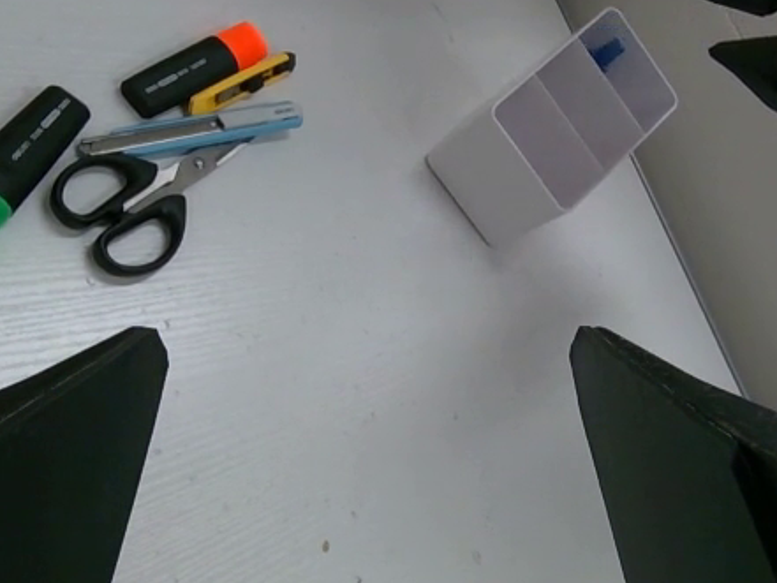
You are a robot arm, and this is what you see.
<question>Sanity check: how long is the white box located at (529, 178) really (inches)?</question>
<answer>7.7 inches</answer>
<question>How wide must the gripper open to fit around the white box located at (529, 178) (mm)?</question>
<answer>95 millimetres</answer>
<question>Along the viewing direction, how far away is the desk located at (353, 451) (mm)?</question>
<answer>378 millimetres</answer>
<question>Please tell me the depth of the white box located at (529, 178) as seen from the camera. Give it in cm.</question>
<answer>48.9 centimetres</answer>
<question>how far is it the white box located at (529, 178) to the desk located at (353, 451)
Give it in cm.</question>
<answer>23.0 centimetres</answer>
